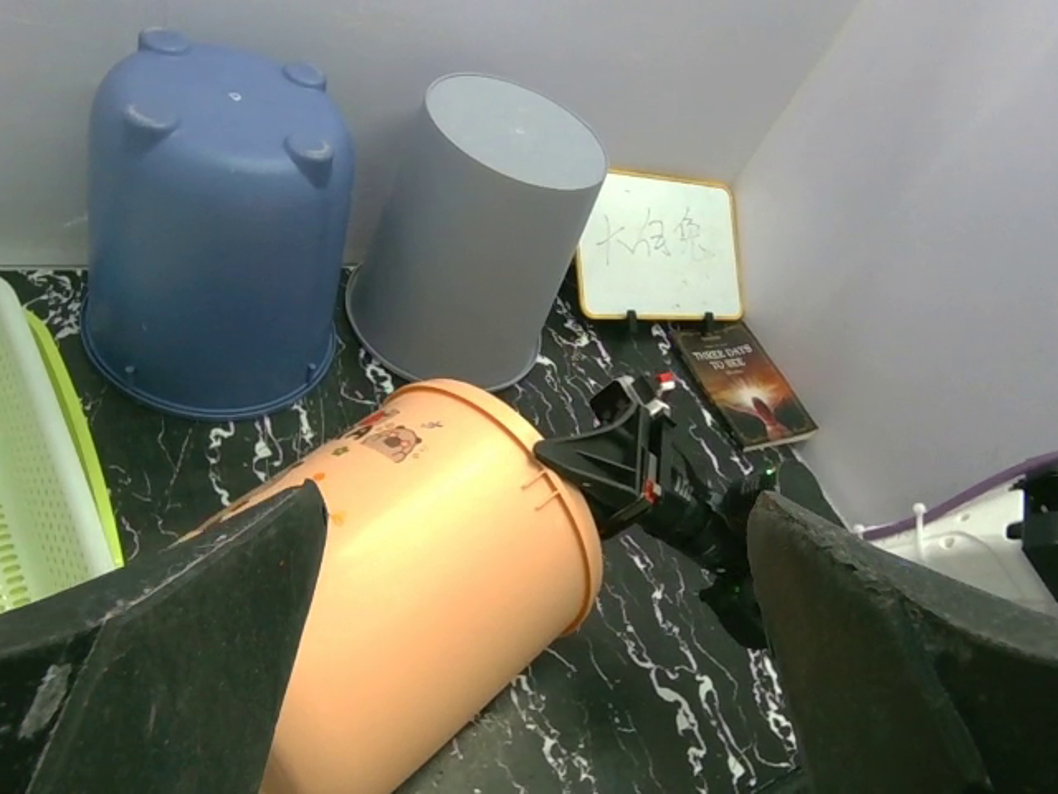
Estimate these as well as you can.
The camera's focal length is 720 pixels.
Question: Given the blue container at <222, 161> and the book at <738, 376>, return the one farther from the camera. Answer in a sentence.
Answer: In terms of distance to the camera, between the blue container at <222, 161> and the book at <738, 376> the larger belongs to the book.

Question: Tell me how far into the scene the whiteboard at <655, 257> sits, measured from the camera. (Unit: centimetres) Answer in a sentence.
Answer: The whiteboard at <655, 257> sits 102.7 centimetres from the camera.

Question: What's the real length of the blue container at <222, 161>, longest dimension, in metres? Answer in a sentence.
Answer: The true length of the blue container at <222, 161>, not its pixel size, is 0.328 metres.

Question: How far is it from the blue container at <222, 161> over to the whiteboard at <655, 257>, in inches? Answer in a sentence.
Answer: Measured point to point, the blue container at <222, 161> and the whiteboard at <655, 257> are 25.4 inches apart.

